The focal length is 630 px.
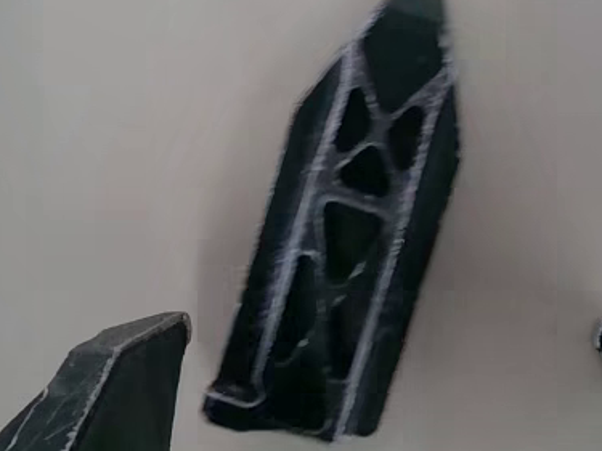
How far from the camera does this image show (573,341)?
0.10 m

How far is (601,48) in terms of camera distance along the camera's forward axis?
0.10 metres

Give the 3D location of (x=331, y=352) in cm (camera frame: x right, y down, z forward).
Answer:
(0.5, 2.0, 9.7)

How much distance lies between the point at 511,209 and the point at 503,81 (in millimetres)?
21

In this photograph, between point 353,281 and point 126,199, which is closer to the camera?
point 353,281

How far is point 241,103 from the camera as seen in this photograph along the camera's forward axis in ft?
0.37

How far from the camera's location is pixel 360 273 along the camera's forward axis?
0.317 feet

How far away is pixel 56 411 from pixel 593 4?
10.0 cm

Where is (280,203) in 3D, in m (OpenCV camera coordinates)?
(-0.003, -0.003, 0.104)

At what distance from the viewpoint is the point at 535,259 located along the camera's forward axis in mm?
103

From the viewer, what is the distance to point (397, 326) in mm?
102

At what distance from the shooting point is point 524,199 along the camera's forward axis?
103mm

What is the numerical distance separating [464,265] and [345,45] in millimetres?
42

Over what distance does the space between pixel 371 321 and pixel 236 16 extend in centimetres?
5.9

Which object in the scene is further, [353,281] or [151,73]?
[151,73]

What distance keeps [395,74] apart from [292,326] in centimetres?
4.3

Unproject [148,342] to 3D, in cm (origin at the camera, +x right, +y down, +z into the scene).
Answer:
(-1.9, 1.5, 8.3)

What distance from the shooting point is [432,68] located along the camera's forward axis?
0.10 metres

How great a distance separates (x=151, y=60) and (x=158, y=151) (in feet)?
0.06

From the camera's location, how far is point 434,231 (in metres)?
0.10
